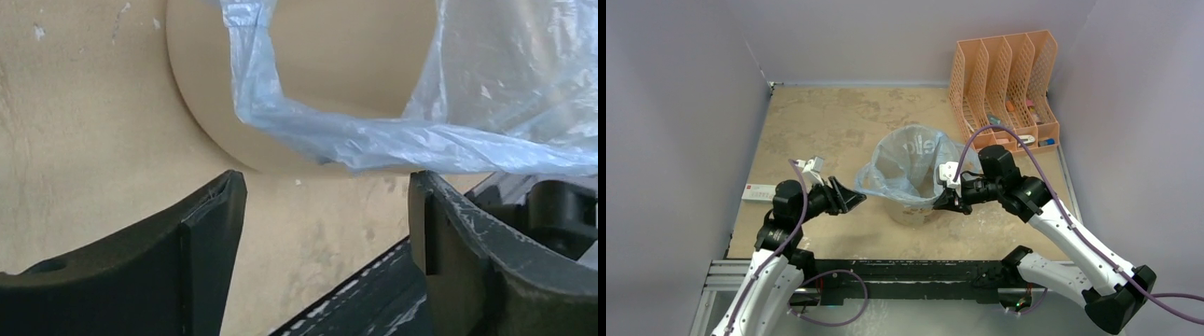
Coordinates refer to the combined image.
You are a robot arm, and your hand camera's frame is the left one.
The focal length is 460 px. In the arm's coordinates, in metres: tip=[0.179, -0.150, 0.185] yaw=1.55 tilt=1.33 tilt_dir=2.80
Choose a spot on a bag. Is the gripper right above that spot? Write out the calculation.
Bag: pixel (496, 0)
Where the gripper would land: (87, 213)
Error right in the picture ≈ 0.026 m
Error up in the picture ≈ 0.060 m
Picture right, in the arm's axes = (cos(yaw), sin(yaw)) = (cos(1.55), sin(1.55)) = (0.021, 1.000)
Picture up, in the arm's axes = (-sin(yaw), cos(yaw)) = (-1.000, 0.021)
Move = error right · picture right + error up · picture up = 0.026 · (0.021, 1.000) + 0.060 · (-1.000, 0.021) = (-0.059, 0.027) m
Target = tip + move = (0.179, -0.150) + (-0.059, 0.027) = (0.120, -0.123) m
Distance to move = √((-0.059)² + 0.027²) = 0.065 m
Lined up (within 0.02 m)? 0.065 ≥ 0.02, so no
